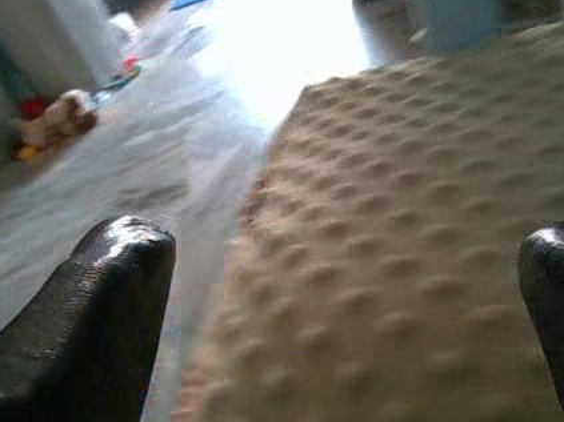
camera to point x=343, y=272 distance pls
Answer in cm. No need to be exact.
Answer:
Approx. 18 centimetres.
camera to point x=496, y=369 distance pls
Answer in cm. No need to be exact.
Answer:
Approx. 14 centimetres.
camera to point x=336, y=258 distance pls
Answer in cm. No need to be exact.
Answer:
Approx. 19 centimetres.
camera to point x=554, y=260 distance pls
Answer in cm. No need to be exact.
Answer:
Approx. 9 centimetres.
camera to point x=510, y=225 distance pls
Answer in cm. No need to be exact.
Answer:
Approx. 18 centimetres.
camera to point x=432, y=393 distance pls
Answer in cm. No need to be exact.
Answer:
Approx. 15 centimetres.
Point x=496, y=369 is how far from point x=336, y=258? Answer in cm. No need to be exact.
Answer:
Approx. 7 centimetres.
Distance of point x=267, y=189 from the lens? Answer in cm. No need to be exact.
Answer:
Approx. 26 centimetres.
